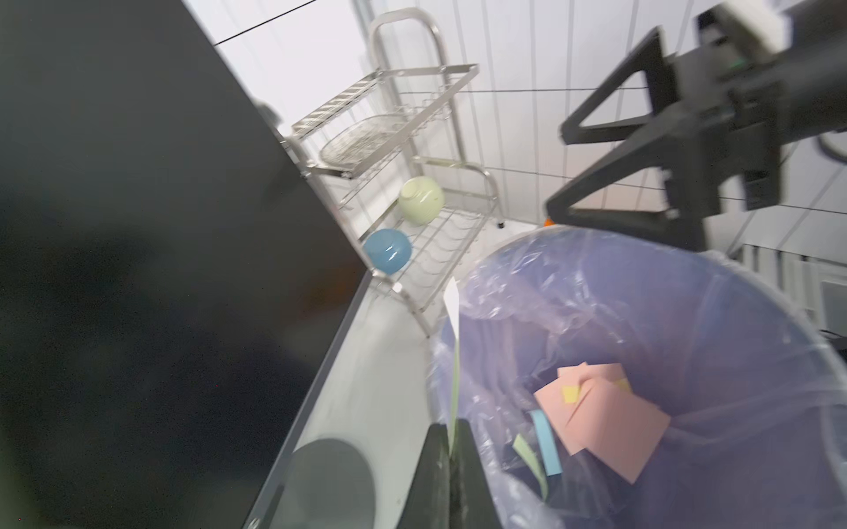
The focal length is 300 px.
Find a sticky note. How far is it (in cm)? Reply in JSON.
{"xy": [616, 423], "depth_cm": 30.1}
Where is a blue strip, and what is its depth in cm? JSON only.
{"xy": [542, 426], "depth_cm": 31.9}
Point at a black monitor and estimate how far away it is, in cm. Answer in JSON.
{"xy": [183, 281], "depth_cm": 21.6}
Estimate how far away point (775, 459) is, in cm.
18.7
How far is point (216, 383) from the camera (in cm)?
23.1
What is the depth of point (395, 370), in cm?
52.1
